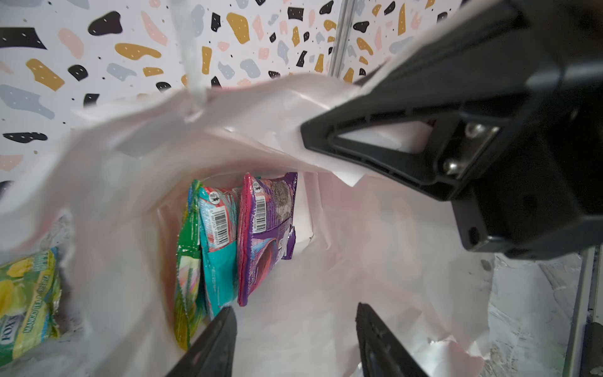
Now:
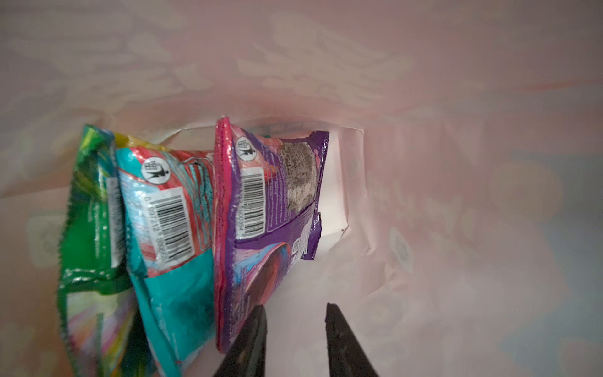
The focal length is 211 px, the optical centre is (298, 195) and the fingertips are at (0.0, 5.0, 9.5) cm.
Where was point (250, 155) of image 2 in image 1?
[258, 189]
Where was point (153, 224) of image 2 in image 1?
[213, 224]
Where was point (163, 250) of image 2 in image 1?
[216, 237]
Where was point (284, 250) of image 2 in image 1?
[275, 243]
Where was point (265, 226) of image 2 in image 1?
[266, 226]
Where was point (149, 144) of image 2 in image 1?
[210, 185]
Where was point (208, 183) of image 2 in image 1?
[234, 204]
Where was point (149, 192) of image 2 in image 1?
[211, 208]
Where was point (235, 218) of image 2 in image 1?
[252, 221]
